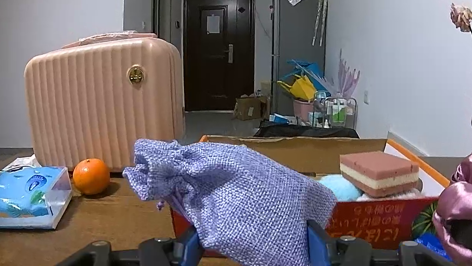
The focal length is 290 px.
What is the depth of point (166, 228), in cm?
34.0
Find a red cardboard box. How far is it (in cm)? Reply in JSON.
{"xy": [386, 222], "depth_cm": 27.6}
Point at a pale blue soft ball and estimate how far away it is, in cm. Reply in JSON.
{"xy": [344, 189], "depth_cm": 36.8}
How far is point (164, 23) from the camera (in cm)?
356.6
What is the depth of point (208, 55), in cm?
452.2
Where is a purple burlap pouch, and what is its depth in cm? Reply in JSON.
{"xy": [248, 206], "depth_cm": 13.3}
